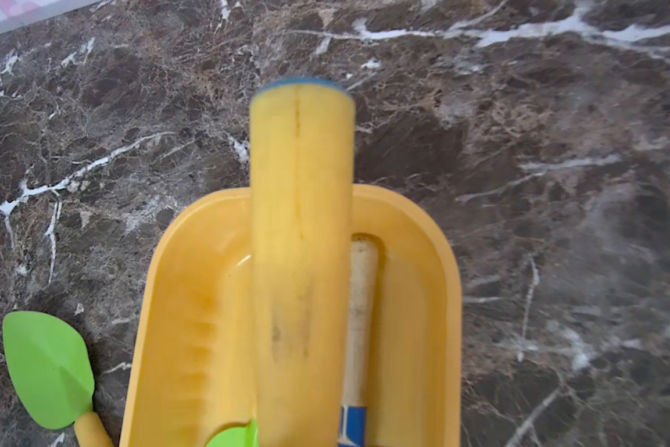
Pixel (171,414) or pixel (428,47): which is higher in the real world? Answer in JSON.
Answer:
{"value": "pixel (171,414)"}
